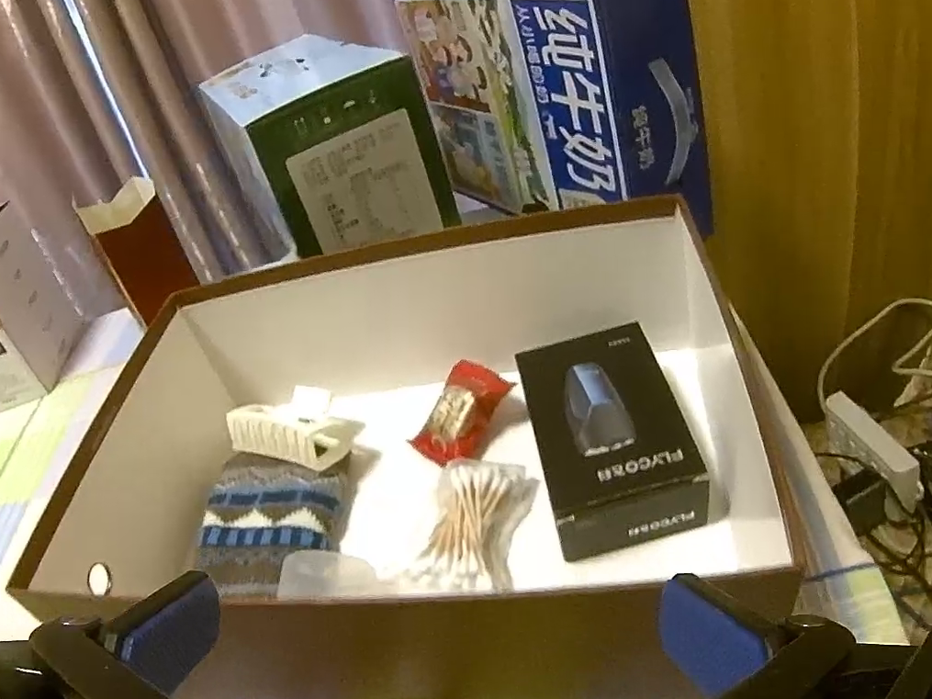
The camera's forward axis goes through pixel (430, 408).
Input: With the camera at the origin and axes x right, y down, z forward, what are the coordinates of the red snack packet in inches?
Output: 0.5, 0.0, 16.1
Input: What is the camera-relative position of the knitted pouch, in inches, with the axes x right, y down, z forward?
Output: -3.9, 2.4, 15.6
